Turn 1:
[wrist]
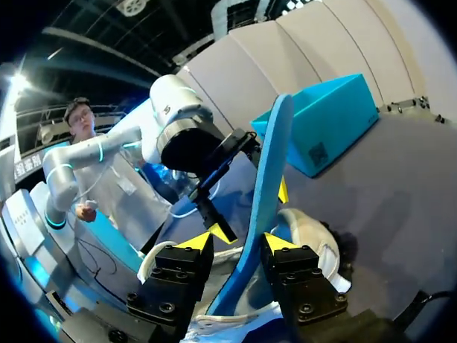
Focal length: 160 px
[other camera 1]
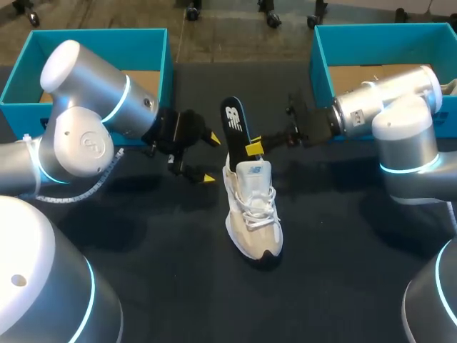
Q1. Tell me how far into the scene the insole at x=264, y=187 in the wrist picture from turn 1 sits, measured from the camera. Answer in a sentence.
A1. From where the picture was taken, the insole at x=264, y=187 in the wrist picture from turn 1 is about 10.7 cm away.

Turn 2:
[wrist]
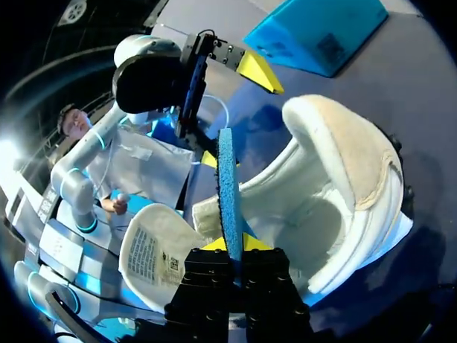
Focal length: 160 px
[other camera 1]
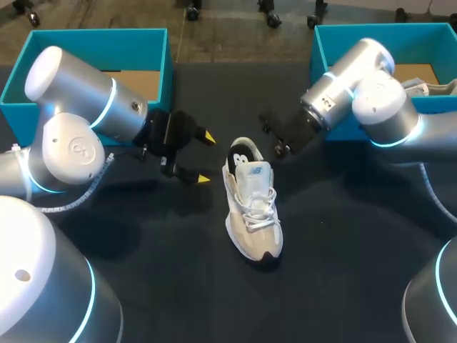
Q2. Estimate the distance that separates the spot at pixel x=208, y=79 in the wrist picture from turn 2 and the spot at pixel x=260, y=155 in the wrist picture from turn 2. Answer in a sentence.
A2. From the spot at pixel x=208, y=79 in the wrist picture from turn 2 to the spot at pixel x=260, y=155 in the wrist picture from turn 2 it is 171.4 cm.

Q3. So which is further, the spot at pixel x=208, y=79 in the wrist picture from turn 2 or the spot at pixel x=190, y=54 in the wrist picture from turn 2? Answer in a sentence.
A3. Of the spot at pixel x=208, y=79 in the wrist picture from turn 2 and the spot at pixel x=190, y=54 in the wrist picture from turn 2, the camera is farther from the spot at pixel x=208, y=79 in the wrist picture from turn 2.

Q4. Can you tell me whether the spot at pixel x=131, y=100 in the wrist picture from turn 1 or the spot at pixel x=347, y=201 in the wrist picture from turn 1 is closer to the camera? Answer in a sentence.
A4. Weighing the spot at pixel x=131, y=100 in the wrist picture from turn 1 against the spot at pixel x=347, y=201 in the wrist picture from turn 1 for camera distance, the nearer is the spot at pixel x=347, y=201 in the wrist picture from turn 1.

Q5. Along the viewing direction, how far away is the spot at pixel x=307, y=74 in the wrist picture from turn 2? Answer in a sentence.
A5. The spot at pixel x=307, y=74 in the wrist picture from turn 2 is at a depth of 25.2 cm.

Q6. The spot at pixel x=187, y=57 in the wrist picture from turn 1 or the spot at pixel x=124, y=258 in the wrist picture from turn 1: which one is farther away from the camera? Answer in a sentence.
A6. Of the spot at pixel x=187, y=57 in the wrist picture from turn 1 and the spot at pixel x=124, y=258 in the wrist picture from turn 1, the more distant from the viewpoint is the spot at pixel x=187, y=57 in the wrist picture from turn 1.

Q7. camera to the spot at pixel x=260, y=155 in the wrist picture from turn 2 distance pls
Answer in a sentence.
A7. The scene depth at the spot at pixel x=260, y=155 in the wrist picture from turn 2 is 29.3 cm.

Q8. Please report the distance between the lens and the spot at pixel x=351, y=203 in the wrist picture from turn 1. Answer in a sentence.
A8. From where the picture was taken, the spot at pixel x=351, y=203 in the wrist picture from turn 1 is about 18.8 cm away.

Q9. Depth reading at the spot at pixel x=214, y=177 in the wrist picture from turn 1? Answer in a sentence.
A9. The camera is separated from the spot at pixel x=214, y=177 in the wrist picture from turn 1 by 22.2 cm.

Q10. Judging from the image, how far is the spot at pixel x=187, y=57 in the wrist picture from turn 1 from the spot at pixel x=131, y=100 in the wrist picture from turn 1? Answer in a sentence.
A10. The spot at pixel x=131, y=100 in the wrist picture from turn 1 lies at a distance from the spot at pixel x=187, y=57 in the wrist picture from turn 1 of about 266.3 cm.

